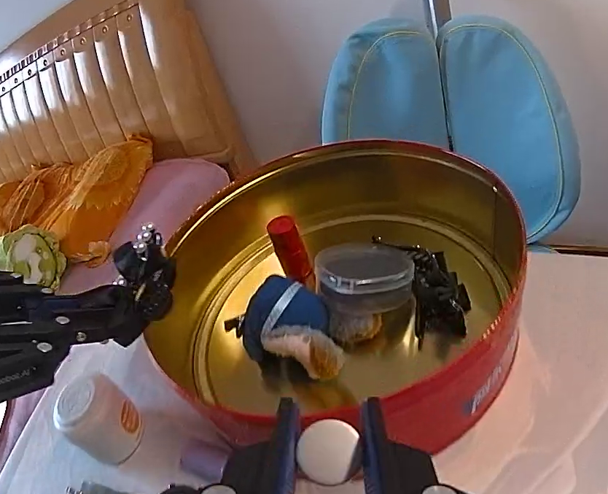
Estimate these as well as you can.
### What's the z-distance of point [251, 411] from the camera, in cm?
30.4 centimeters

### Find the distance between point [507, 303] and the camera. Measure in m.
0.211 meters

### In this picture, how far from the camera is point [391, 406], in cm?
19.5 centimeters

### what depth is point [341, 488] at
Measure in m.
0.244 meters

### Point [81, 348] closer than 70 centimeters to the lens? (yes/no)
Yes

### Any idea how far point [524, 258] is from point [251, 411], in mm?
211 millimeters

